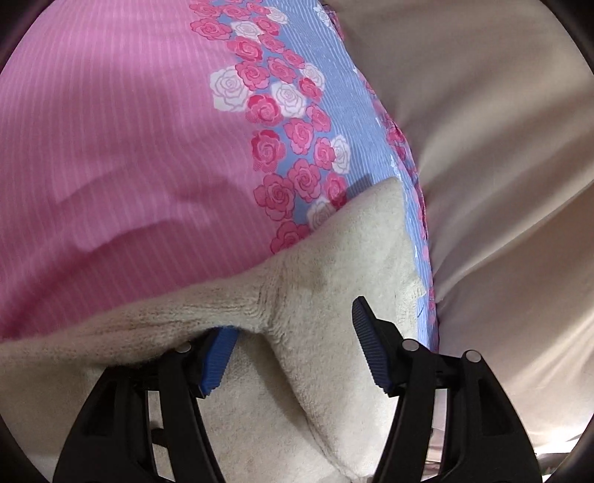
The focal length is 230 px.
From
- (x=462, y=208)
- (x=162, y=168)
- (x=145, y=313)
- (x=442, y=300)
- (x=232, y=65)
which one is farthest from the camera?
(x=442, y=300)

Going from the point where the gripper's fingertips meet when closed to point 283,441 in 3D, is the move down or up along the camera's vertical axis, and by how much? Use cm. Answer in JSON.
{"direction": "down", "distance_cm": 10.3}

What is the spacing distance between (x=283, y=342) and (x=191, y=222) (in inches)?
3.10

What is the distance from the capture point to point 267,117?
14.5 cm

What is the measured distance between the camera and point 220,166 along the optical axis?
4.67 inches

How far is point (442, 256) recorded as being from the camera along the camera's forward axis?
1.411 feet

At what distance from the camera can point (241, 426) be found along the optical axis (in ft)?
0.34

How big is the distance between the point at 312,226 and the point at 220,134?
0.296 feet

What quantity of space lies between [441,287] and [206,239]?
517 millimetres

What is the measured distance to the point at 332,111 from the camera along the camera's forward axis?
0.663 ft

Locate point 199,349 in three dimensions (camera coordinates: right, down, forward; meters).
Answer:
(-0.037, 0.040, 0.075)

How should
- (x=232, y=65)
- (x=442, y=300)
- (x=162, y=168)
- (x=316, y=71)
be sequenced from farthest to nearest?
(x=442, y=300)
(x=316, y=71)
(x=232, y=65)
(x=162, y=168)

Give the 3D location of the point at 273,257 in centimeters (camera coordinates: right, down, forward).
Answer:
(-1.3, 0.7, 13.3)

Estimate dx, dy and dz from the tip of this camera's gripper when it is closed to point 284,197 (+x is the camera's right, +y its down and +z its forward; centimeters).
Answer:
(-0.8, -6.6, 2.0)

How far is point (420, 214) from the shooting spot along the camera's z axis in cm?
41.8

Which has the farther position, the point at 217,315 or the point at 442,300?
the point at 442,300

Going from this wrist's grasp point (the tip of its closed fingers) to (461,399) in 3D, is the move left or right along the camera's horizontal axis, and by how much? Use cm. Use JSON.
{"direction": "right", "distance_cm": 5.5}

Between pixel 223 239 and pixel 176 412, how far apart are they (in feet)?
0.29

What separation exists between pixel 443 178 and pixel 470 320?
313mm

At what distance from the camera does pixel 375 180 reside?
251mm

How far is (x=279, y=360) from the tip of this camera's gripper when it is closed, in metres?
0.03

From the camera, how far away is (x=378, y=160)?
0.864 feet

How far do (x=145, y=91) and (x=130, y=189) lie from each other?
0.199 feet

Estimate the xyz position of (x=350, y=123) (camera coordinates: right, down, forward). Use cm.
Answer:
(5.9, -13.4, 22.4)

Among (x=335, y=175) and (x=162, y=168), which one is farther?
(x=335, y=175)

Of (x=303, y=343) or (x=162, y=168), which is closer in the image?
(x=162, y=168)

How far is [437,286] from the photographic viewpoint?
45.4cm
